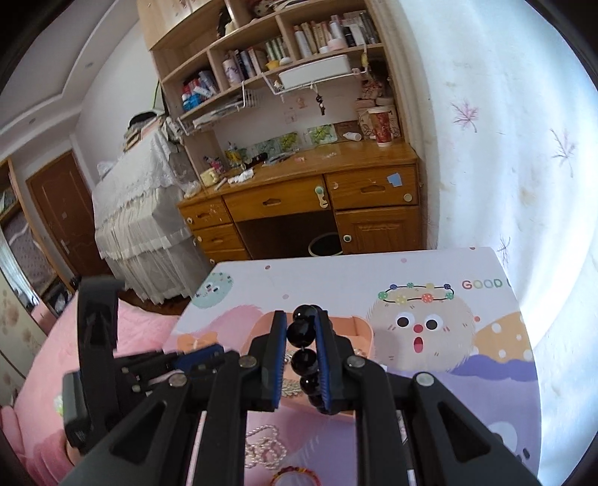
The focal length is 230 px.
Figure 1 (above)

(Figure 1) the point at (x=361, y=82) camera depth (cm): 89.8
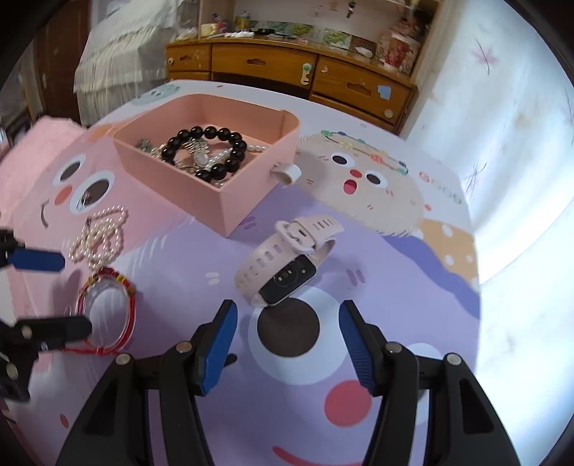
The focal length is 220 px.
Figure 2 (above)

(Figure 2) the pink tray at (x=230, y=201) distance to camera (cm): 13.7
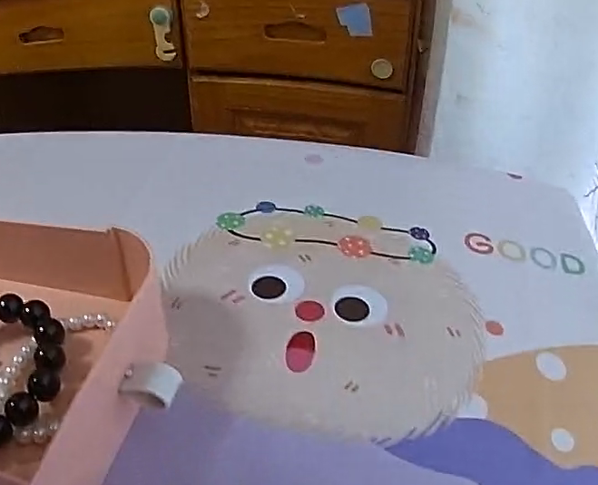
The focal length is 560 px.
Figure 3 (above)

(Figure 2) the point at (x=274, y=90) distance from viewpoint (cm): 72.2
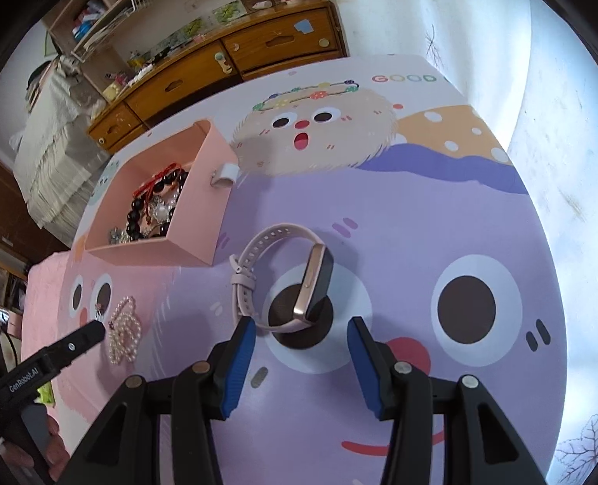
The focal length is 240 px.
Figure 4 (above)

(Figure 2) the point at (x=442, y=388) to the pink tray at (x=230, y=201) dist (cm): 14.9
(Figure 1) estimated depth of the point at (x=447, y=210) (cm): 41.1
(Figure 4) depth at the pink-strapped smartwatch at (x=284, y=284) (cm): 14.8
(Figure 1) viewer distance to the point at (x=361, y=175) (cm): 74.9
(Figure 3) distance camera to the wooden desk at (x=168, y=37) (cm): 80.1
